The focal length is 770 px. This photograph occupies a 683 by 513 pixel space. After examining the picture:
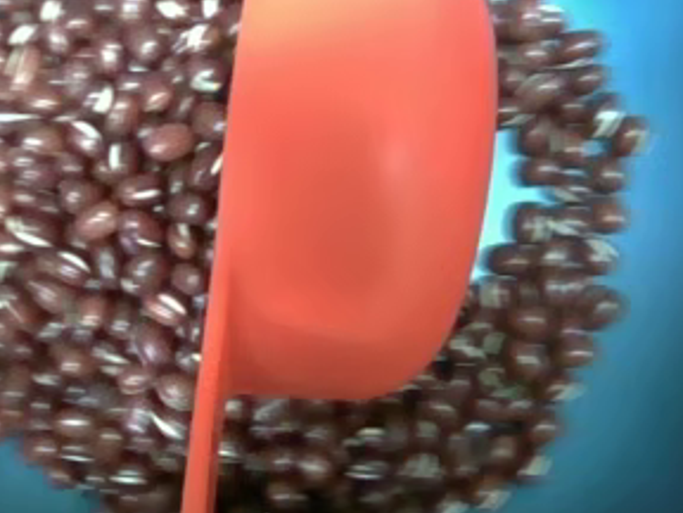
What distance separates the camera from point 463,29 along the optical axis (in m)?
0.11

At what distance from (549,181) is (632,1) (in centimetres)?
3.2

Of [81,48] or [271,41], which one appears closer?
[271,41]

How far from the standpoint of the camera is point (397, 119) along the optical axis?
0.327 feet

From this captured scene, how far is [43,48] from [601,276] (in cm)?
10.5

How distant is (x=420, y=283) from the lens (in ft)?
0.33

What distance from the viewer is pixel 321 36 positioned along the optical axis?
100 millimetres

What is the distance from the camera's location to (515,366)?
0.14 m

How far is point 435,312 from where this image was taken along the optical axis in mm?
104

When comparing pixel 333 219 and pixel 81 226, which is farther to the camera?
pixel 81 226

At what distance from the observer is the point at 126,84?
0.425 feet

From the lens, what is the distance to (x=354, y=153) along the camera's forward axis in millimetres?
98

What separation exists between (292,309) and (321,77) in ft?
0.10

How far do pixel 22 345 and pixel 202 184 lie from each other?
42 millimetres

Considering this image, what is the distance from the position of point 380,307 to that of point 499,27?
0.07 metres

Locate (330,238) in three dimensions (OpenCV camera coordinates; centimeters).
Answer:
(-0.2, -0.2, 9.8)

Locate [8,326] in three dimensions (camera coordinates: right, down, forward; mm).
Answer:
(-58, 12, 126)

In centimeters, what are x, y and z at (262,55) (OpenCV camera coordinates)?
(-1.0, -2.5, 9.9)

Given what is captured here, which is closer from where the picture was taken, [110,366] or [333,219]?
[333,219]

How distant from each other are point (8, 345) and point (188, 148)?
0.153 feet

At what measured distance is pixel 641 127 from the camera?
0.14 m
